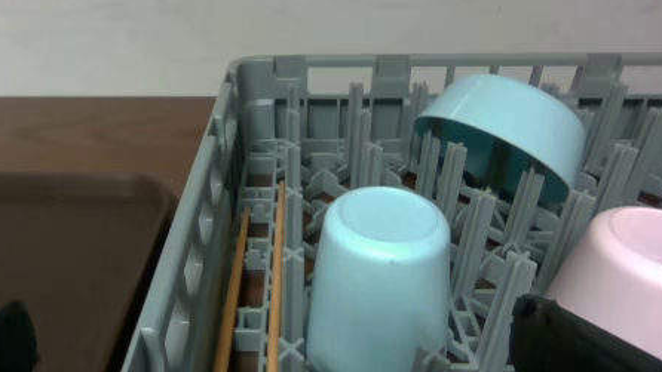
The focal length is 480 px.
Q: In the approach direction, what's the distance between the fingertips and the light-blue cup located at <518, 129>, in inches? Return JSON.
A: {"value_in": 8.3}
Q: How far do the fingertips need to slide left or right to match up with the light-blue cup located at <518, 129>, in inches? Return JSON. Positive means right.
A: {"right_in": 6.3}
